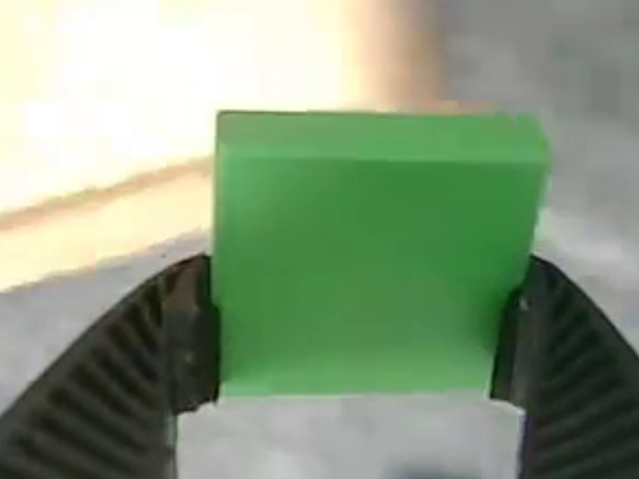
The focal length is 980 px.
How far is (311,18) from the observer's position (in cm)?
16.0

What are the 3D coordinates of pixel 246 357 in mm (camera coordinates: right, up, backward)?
(-9, -14, -125)

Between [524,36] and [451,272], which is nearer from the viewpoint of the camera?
[451,272]

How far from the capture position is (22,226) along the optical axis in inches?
6.82

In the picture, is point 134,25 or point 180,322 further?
point 134,25

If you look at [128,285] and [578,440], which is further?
[128,285]

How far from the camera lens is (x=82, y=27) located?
0.538 ft

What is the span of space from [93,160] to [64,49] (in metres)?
0.020

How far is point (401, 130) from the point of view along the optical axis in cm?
11.2

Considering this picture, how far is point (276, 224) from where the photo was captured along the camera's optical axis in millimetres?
113

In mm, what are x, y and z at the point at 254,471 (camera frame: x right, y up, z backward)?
(-12, -45, -201)

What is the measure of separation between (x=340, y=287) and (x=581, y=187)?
0.224ft

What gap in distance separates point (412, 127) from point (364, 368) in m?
0.033

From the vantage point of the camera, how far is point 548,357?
109 millimetres

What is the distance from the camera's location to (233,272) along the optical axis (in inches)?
4.60

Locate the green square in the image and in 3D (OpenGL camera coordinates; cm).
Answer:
(377, 246), at (0.7, -0.1, -11.5)

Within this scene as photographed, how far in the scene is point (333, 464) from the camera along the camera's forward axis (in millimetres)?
199

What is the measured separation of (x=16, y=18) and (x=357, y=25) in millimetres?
57
